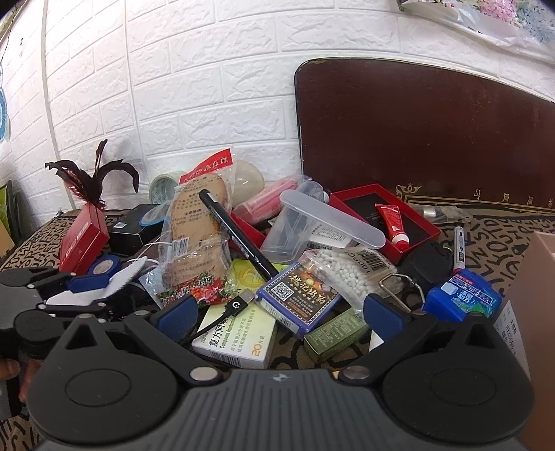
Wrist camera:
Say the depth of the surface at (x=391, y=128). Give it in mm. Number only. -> 338
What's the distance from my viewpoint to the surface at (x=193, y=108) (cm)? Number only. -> 38.0
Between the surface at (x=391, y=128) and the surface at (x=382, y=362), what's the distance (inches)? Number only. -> 14.5
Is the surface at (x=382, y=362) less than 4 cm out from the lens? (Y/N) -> N.
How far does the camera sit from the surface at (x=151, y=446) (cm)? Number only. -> 3.2
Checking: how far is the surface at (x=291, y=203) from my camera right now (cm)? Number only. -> 30.6
